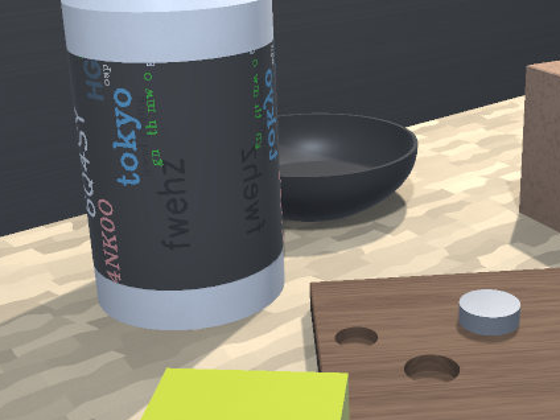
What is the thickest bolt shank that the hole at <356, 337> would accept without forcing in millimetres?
around 13 mm

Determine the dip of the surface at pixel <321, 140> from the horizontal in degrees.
around 60°

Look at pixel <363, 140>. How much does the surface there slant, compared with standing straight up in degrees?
around 26°

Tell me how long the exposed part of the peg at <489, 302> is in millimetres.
around 6 mm

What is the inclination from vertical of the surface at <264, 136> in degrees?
around 0°

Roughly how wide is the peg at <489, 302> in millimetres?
around 19 mm

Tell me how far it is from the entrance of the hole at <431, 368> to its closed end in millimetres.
around 6 mm

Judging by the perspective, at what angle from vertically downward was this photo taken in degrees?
around 69°

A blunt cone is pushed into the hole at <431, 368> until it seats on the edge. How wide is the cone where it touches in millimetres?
around 16 mm

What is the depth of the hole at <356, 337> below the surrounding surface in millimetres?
around 4 mm

